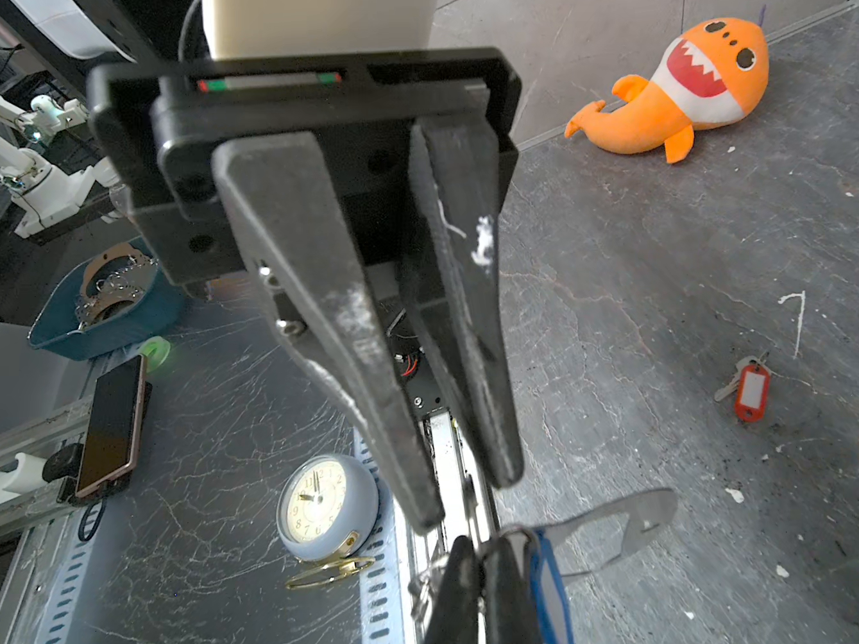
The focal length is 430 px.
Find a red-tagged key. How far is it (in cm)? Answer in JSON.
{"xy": [753, 380], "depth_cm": 37.6}
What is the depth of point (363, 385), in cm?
8.3
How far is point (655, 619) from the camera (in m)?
0.315
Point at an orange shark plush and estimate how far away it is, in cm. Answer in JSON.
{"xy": [706, 86], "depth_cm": 48.6}
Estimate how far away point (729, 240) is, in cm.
45.8
